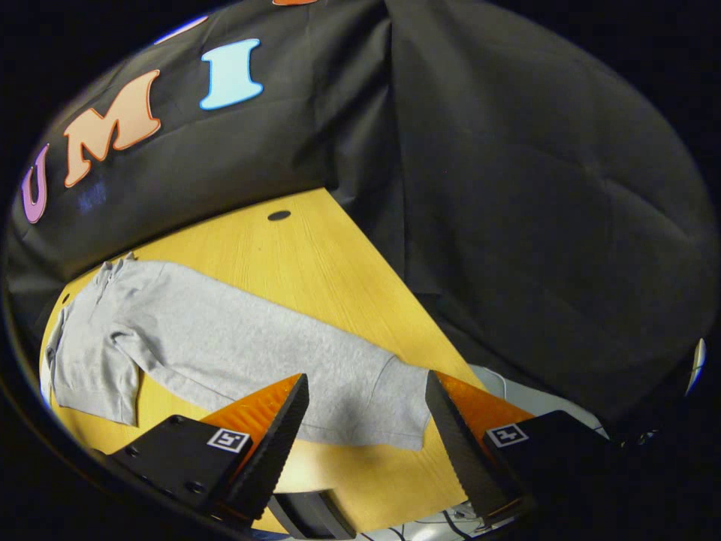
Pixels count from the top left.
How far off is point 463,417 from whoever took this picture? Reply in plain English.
The range from the camera to point 463,417 is 3.1 inches.
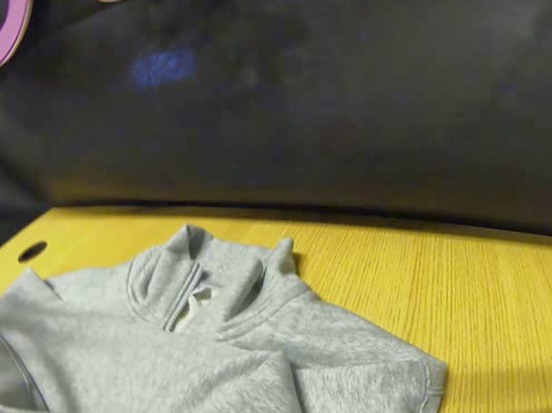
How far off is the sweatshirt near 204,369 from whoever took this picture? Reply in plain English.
The range from the camera to the sweatshirt near 204,369 is 7.4 inches.
